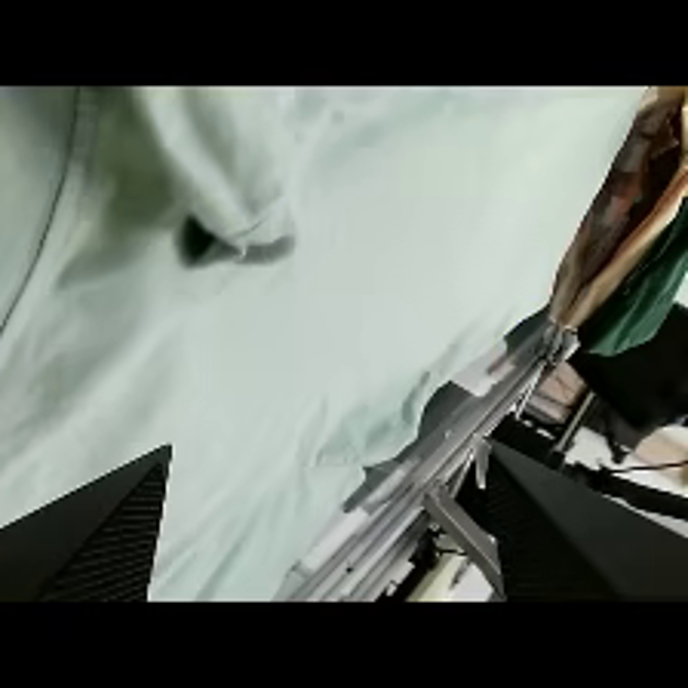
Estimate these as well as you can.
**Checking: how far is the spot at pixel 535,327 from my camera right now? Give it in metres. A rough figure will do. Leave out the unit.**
0.91

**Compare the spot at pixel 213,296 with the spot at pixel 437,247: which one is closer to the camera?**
spot at pixel 213,296

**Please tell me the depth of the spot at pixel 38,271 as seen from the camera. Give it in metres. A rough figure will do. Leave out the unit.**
0.19

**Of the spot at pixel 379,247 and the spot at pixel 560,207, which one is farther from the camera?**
spot at pixel 560,207

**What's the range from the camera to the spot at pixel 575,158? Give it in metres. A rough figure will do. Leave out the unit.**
0.57

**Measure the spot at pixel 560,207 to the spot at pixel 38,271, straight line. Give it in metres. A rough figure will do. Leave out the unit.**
0.51

